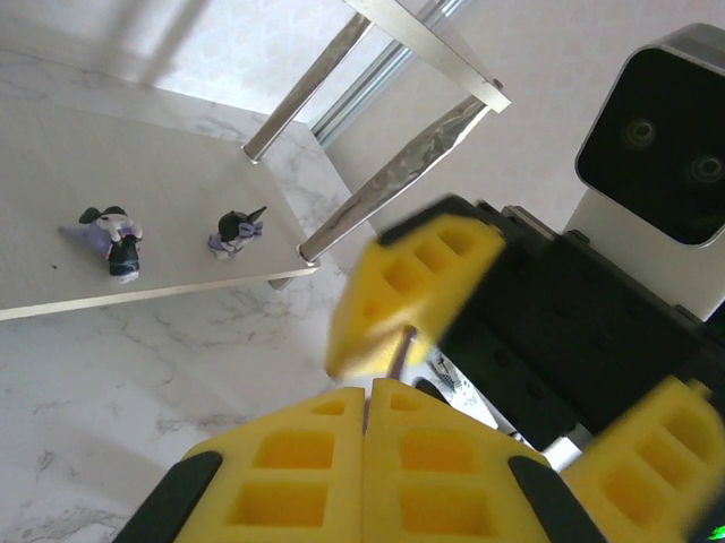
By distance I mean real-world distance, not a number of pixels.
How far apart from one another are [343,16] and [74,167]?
1.654 ft

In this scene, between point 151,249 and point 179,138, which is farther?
point 179,138

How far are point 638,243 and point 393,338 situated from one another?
0.278 ft

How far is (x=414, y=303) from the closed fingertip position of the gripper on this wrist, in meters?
0.033

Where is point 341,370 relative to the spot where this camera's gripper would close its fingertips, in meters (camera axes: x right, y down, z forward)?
(-0.006, -0.004, 0.016)

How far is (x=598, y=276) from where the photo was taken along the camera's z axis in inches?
5.38

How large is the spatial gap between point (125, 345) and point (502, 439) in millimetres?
400

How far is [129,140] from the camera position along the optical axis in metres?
0.440

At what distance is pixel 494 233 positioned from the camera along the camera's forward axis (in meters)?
0.140

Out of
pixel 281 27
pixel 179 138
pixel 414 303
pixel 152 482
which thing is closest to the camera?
pixel 414 303

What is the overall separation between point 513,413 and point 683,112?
11.1cm

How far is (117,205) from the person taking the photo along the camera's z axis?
15.24 inches

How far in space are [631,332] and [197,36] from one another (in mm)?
638

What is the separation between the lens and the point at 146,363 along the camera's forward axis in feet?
1.298

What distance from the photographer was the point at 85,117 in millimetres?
416

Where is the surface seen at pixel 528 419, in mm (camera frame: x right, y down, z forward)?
(61, 54, 160)

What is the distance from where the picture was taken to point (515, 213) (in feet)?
0.537

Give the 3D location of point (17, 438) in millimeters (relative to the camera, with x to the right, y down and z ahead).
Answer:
(-236, 116, 301)

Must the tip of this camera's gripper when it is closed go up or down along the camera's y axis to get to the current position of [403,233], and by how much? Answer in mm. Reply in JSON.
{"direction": "up", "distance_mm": 40}

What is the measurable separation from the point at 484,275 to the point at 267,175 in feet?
1.601

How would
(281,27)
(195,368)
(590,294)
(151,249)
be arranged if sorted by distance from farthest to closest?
(281,27) → (195,368) → (151,249) → (590,294)

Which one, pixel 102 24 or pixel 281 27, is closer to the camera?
pixel 102 24

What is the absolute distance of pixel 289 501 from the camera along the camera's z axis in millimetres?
58

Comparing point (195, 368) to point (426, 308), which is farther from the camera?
point (195, 368)

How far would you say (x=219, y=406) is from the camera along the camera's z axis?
42.4 centimetres

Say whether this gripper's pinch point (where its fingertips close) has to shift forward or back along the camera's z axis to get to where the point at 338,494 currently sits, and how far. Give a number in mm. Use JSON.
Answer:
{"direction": "back", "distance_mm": 41}

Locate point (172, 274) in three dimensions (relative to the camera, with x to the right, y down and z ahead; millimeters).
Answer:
(-166, 4, 389)
